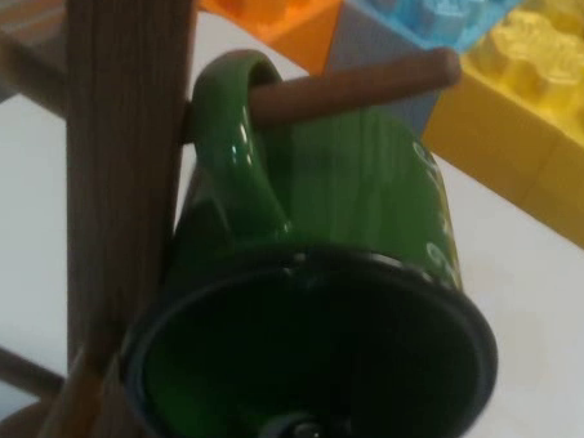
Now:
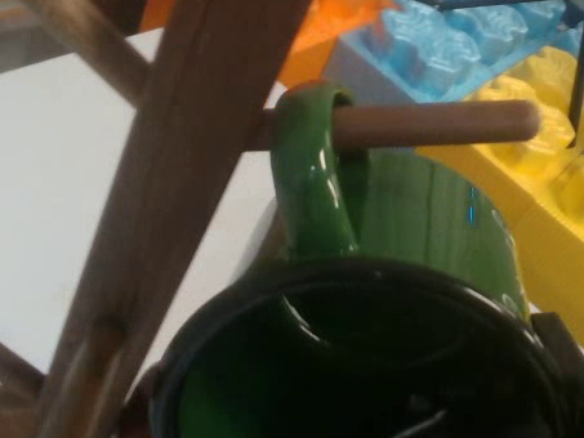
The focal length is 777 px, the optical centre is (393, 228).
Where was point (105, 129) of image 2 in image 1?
hidden
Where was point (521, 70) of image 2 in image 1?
[533, 1]
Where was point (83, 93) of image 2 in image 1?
hidden
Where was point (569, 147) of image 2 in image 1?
out of view
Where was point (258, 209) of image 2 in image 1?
hidden
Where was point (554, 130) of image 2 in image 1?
[574, 58]
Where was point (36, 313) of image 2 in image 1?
hidden
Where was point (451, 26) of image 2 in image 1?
out of view
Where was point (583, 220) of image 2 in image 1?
out of view
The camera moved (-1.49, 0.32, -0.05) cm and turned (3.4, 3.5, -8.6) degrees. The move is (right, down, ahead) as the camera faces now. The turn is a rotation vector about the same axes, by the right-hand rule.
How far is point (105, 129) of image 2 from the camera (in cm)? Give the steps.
Match in image 1: hidden, so can't triangulate
Estimated depth ≈ 52.3 cm
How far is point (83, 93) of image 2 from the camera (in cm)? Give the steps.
Match in image 1: hidden, so can't triangulate
Estimated depth ≈ 53.4 cm
